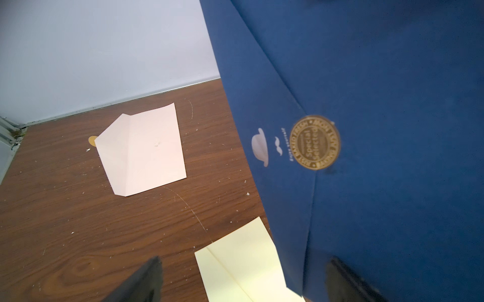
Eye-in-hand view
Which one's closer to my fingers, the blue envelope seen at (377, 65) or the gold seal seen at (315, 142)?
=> gold seal
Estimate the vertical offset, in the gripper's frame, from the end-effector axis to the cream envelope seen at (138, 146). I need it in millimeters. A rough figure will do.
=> down by 46
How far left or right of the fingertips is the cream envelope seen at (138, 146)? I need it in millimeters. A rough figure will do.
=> left by 225
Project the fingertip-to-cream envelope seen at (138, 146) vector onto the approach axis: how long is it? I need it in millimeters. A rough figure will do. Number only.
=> 283
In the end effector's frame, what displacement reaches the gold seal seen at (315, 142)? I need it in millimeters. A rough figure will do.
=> right by 31, up by 63, forward by 7
